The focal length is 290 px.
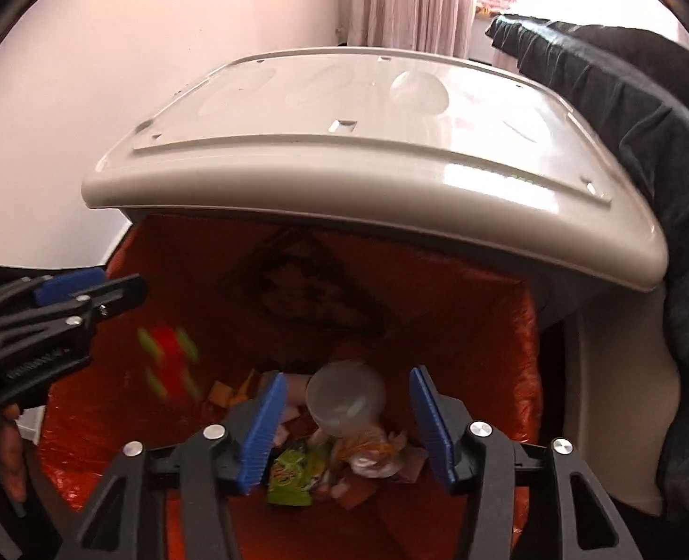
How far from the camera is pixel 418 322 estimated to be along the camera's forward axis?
9.51 inches

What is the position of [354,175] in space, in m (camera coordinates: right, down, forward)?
(0.006, -0.064, 0.170)

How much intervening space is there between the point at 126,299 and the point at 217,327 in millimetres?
260

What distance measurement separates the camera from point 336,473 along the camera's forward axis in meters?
0.31

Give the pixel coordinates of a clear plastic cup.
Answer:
[346, 396]

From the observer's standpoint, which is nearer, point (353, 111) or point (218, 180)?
point (218, 180)

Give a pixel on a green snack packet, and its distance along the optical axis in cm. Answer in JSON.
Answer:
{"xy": [292, 477], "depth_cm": 30.0}

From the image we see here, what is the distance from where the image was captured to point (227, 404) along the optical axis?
0.39 metres

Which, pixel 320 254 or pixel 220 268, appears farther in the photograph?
pixel 220 268

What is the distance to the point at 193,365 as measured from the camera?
34.4 centimetres

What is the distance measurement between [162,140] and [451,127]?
0.29 meters

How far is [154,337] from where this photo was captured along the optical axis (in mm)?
269

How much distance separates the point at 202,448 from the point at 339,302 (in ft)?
0.69

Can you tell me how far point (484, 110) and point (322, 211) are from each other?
238mm

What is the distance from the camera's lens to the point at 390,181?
6.55 inches

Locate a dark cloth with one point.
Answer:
(652,118)

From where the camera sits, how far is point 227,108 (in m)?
0.27

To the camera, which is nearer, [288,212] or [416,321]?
[288,212]

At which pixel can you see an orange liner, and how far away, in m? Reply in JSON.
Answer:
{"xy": [510, 354], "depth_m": 0.163}

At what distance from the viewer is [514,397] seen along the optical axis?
0.14m

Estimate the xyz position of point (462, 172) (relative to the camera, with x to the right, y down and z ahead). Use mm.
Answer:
(80, -75, 178)
